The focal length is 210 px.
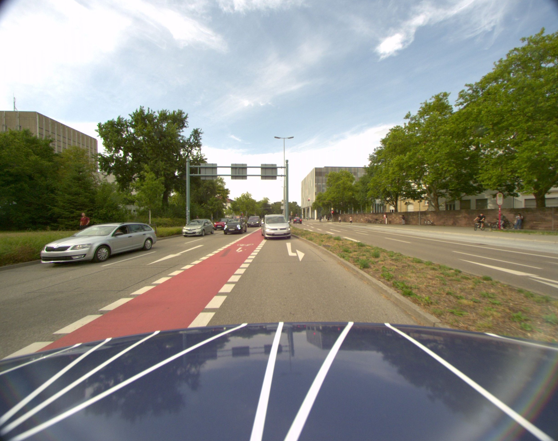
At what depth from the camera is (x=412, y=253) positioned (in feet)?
29.6

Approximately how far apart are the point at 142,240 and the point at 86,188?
59.7 ft

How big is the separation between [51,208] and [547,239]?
131ft

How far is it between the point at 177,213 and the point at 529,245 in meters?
36.9

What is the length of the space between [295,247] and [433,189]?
101 feet

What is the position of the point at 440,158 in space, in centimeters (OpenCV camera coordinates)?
(1778, -680, 2242)

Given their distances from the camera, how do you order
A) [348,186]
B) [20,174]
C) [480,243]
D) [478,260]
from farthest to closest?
[348,186]
[20,174]
[480,243]
[478,260]

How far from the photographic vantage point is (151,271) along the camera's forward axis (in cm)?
684

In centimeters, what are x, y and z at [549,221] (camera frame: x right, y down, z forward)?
(2562, 9, 1921)

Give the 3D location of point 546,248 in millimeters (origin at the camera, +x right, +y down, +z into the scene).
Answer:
(14318, 1510, 10860)

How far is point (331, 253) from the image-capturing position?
8.37 metres

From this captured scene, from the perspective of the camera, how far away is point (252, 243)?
42.1 ft

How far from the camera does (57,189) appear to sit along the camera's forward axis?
892 inches

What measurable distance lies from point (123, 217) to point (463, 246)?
30.7 metres

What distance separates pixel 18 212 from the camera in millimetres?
20461

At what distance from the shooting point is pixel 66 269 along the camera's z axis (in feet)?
25.0

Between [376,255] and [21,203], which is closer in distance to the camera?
[376,255]

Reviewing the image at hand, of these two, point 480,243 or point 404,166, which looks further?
point 404,166

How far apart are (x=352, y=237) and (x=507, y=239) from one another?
10.1 metres

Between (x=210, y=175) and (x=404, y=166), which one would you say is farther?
(x=404, y=166)

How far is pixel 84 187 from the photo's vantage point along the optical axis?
21579 mm

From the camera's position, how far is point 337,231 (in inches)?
903

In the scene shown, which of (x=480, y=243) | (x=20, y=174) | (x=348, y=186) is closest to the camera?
(x=480, y=243)
